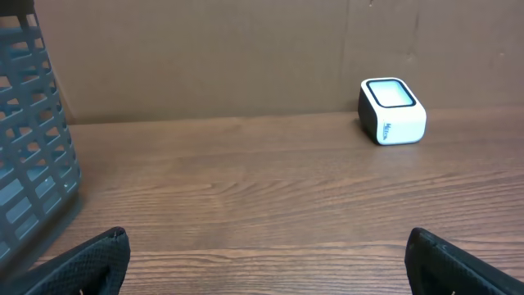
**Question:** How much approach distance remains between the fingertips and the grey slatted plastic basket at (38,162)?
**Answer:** 172 millimeters

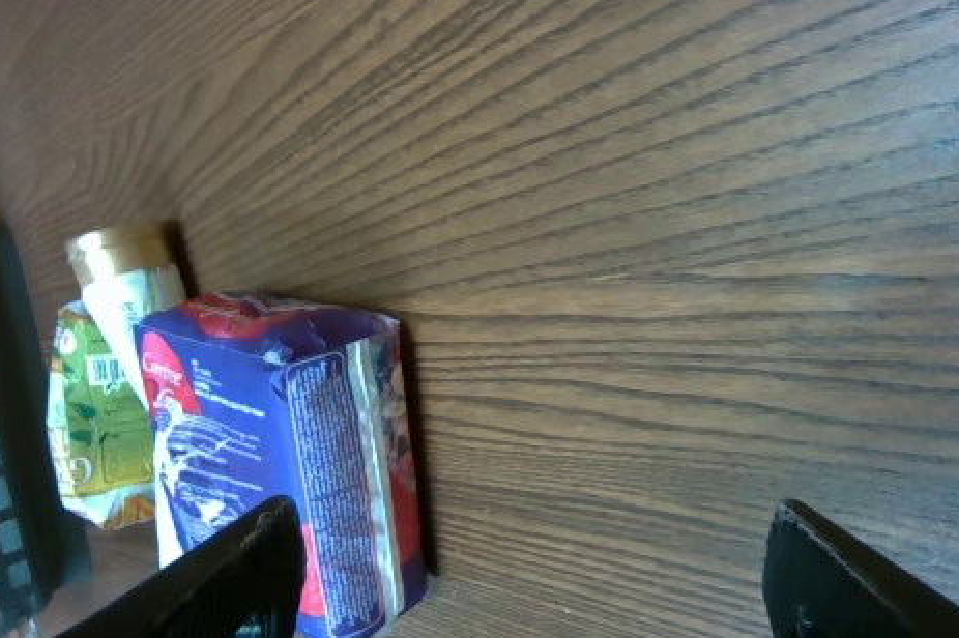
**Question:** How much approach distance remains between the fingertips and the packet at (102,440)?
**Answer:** 248 millimeters

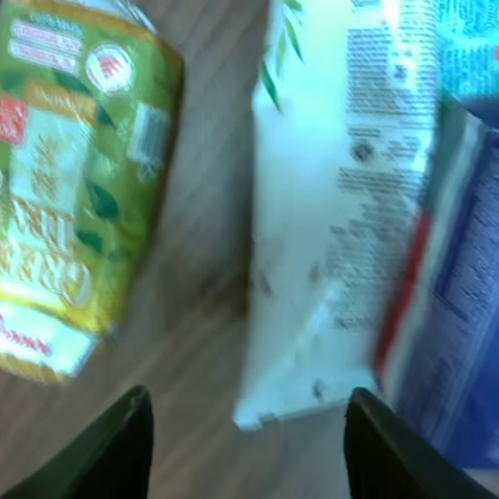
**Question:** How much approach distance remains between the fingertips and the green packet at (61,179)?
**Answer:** 81 millimeters

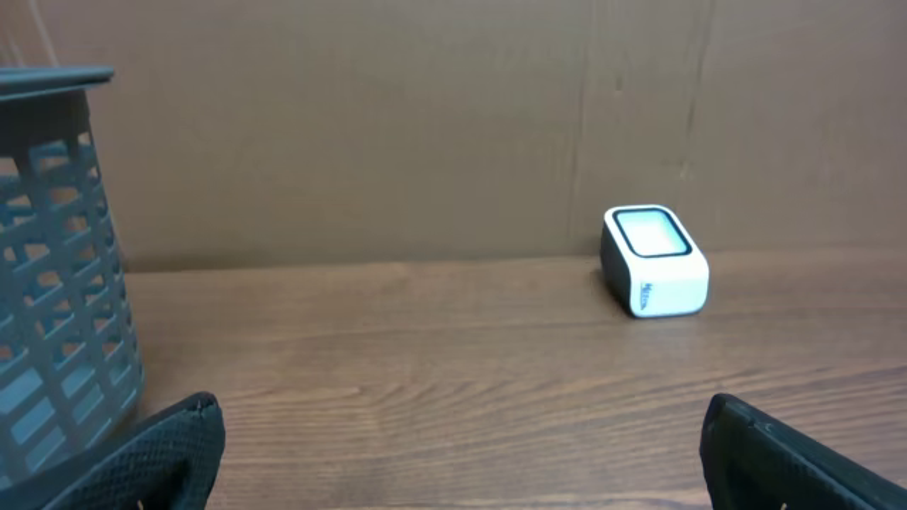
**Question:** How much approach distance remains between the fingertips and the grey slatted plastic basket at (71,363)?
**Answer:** 158 millimeters

